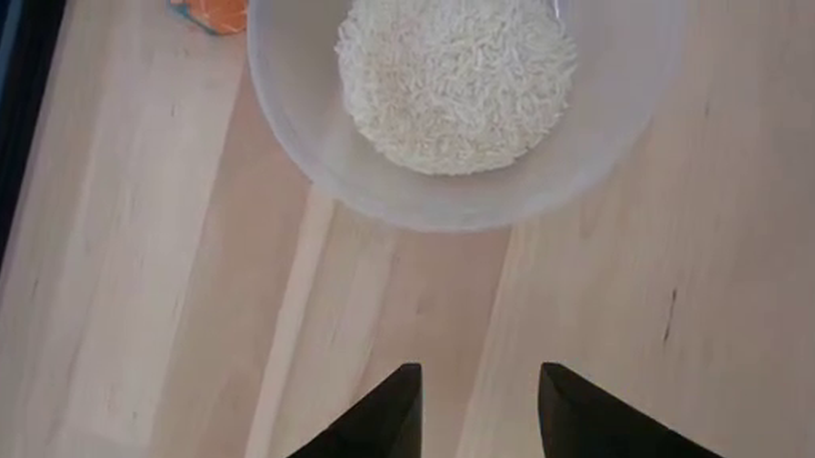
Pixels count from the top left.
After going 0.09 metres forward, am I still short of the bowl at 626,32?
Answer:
yes
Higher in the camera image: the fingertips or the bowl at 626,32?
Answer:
the bowl at 626,32
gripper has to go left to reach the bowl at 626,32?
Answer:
no
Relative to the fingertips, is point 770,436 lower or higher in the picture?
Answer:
lower
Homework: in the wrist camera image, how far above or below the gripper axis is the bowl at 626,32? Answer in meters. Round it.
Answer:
up by 0.08 metres
